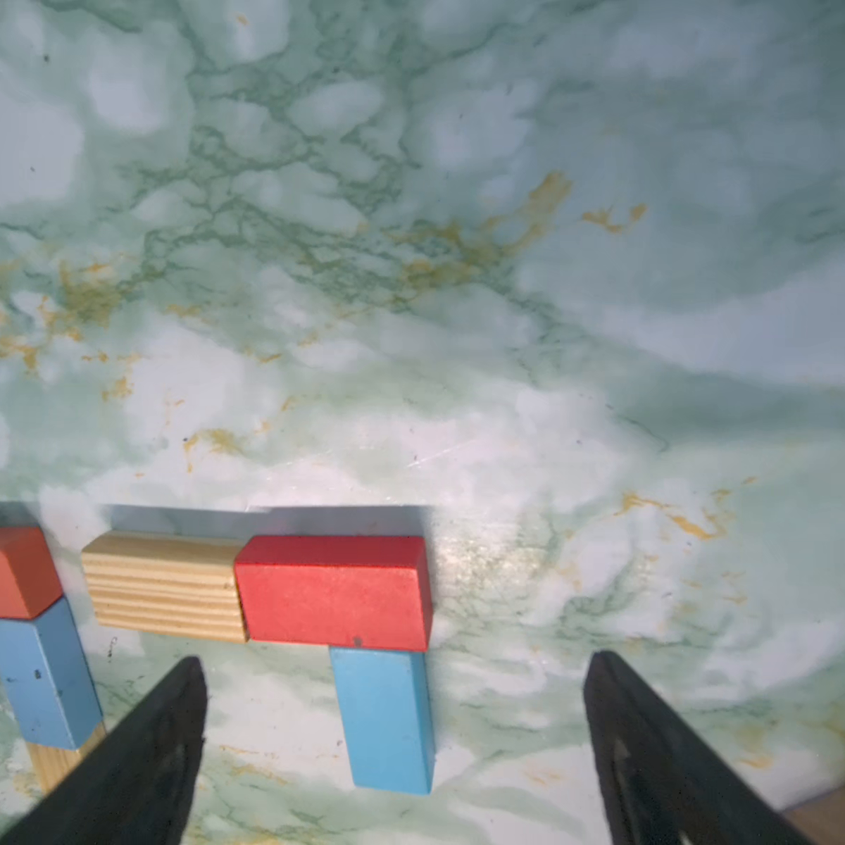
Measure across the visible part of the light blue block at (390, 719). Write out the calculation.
Actual span ≈ 3.0 cm
Endpoints: (343, 724), (431, 716)
Apparent span = √((431 − 343)² + (724 − 716)²) = 88 px
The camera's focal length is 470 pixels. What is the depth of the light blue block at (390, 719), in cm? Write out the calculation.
Distance from the camera = focal length × actual span ÷ apparent span = 470 × 3.0 ÷ 88 = 16.0 cm
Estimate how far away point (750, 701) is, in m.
0.142
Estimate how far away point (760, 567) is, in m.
0.130
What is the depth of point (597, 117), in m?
0.110
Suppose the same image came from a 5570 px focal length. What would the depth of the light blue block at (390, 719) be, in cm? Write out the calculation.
Distance from the camera = focal length × actual span ÷ apparent span = 5570 × 3.0 ÷ 88 = 189.9 cm
